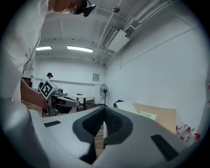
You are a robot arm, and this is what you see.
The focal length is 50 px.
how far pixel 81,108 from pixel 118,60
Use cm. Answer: 309.0cm
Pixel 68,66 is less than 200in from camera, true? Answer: yes
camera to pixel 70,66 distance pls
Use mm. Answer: 2846mm
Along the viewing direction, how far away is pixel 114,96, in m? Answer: 2.327m
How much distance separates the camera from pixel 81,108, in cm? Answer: 231.1cm
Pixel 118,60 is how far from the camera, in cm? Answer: 228.3cm
